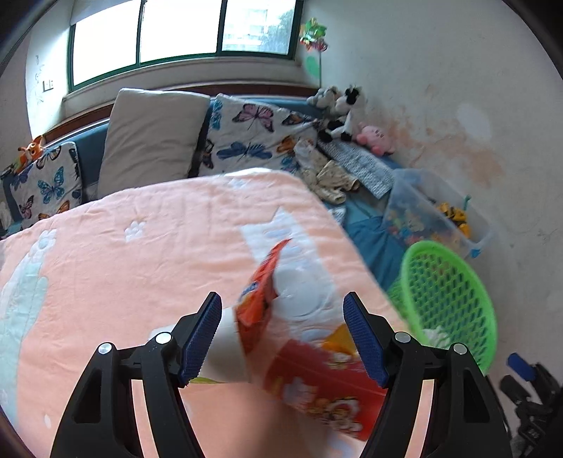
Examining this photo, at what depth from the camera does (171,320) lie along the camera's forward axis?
0.691 feet

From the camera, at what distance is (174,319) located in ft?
0.69

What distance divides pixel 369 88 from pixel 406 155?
0.47m

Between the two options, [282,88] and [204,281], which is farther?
[282,88]

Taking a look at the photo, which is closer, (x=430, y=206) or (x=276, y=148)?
(x=430, y=206)

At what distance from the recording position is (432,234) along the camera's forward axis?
2.047 feet

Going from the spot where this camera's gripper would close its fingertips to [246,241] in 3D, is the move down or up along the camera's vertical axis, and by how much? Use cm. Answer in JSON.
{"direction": "up", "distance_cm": 3.2}

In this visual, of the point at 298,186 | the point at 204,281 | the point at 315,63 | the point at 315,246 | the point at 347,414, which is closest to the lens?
the point at 347,414

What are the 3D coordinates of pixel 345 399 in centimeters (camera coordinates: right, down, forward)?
(4.7, 11.5, 12.0)

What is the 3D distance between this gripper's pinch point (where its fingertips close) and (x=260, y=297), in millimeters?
16

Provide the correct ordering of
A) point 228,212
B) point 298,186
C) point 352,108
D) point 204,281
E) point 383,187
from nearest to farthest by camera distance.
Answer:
point 204,281, point 228,212, point 298,186, point 383,187, point 352,108

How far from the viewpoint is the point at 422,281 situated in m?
0.39

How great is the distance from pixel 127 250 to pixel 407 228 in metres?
0.86

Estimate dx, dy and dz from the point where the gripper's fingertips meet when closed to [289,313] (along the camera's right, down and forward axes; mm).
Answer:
(11, 50, 110)

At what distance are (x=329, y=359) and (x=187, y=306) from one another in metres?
0.17

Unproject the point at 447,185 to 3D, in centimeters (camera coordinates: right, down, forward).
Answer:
(74.9, -24.1, 73.8)

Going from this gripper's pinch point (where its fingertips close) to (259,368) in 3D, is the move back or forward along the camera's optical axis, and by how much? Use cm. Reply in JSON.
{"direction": "forward", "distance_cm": 2.4}

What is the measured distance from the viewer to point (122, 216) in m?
0.32

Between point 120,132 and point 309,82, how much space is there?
1423 mm

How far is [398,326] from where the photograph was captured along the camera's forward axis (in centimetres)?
22.9

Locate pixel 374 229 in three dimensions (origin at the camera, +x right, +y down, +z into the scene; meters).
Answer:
(0.390, -0.042, 0.837)

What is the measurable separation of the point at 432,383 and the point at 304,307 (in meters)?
0.20

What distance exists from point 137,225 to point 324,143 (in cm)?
110.8

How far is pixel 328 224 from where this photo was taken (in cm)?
35.8

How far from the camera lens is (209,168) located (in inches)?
37.73

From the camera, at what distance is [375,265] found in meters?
0.70

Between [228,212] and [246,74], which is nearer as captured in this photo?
[228,212]
